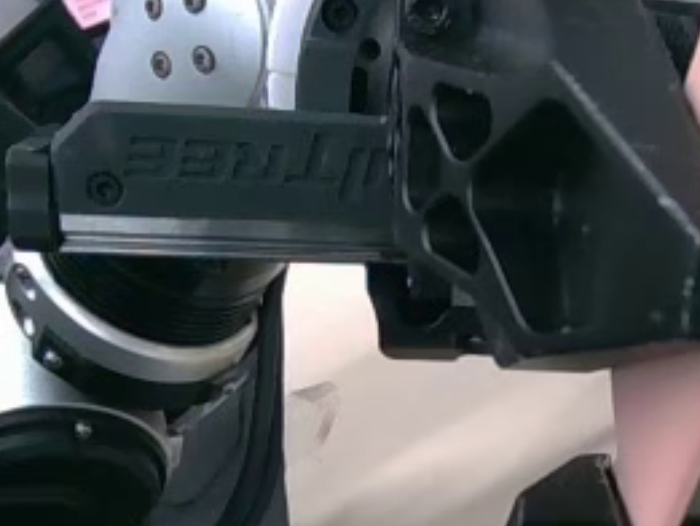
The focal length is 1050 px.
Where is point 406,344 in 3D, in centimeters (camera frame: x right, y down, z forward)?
(0.8, 1.2, 15.1)

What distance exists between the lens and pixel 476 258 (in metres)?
0.098

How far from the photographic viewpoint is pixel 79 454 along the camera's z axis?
0.287m

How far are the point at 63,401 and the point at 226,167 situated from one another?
180 millimetres

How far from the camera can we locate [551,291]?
8.3 centimetres

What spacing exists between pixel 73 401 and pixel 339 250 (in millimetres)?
176

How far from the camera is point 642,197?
0.067 m

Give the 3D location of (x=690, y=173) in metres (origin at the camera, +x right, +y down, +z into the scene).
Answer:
(0.022, -0.006, 0.068)

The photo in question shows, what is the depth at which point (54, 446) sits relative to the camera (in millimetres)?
284

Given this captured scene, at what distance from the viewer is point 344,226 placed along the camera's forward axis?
0.422ft

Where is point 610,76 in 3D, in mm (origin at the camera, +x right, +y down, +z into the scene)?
(20, -14, 81)

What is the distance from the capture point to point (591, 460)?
0.082 m

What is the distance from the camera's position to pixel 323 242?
129mm

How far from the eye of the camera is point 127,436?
0.294m
